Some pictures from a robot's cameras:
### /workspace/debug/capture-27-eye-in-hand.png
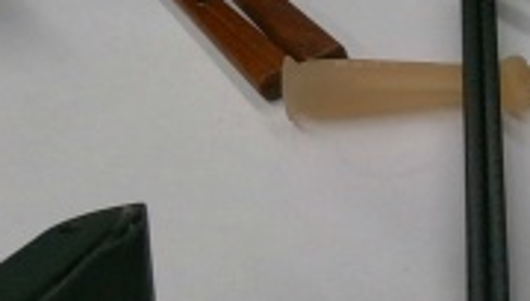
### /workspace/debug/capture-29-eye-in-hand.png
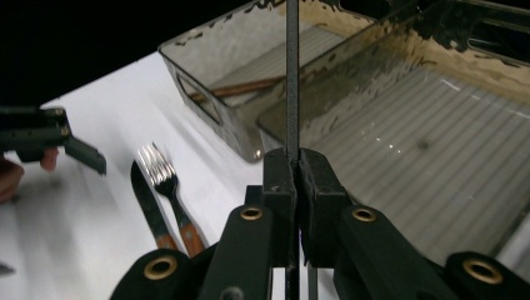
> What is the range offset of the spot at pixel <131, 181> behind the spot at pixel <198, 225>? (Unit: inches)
1.5 inches
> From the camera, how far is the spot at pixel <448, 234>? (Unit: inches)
7.9 inches
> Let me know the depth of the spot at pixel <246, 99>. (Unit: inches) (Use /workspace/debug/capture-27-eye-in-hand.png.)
9.0 inches
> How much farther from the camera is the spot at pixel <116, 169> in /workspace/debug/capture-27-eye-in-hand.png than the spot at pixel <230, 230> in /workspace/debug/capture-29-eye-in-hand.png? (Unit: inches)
6.1 inches
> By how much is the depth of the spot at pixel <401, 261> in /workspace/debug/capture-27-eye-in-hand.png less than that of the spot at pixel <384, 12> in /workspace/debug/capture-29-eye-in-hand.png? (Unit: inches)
6.9 inches
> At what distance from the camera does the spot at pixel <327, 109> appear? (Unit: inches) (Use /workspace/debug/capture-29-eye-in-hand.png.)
10.2 inches
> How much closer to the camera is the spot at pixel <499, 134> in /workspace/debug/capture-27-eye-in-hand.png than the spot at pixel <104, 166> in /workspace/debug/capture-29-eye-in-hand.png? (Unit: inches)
2.8 inches
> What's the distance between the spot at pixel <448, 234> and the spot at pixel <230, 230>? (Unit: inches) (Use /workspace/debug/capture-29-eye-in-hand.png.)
8.1 inches
